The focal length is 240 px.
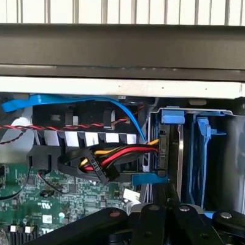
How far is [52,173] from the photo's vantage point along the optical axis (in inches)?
13.38

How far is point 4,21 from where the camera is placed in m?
0.35

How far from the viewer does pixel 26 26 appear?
0.17 meters

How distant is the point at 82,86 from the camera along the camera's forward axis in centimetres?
16.5

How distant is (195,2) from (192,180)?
23.7cm

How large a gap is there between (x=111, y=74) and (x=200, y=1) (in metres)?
0.23

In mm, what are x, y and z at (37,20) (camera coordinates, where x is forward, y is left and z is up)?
(348, 118, 142)

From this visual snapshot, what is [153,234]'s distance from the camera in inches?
3.28

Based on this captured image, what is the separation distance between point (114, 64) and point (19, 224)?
30.3 centimetres

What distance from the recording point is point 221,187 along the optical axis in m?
0.21

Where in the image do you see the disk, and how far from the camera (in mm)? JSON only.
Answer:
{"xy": [171, 152], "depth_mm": 180}

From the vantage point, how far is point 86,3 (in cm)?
33.5

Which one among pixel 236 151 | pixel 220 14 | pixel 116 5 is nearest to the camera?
pixel 236 151

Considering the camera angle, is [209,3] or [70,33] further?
[209,3]

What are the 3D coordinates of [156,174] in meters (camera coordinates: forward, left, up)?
(0.181, -0.026, -0.039)

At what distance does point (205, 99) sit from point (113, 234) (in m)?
0.11

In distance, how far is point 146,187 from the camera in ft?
0.82
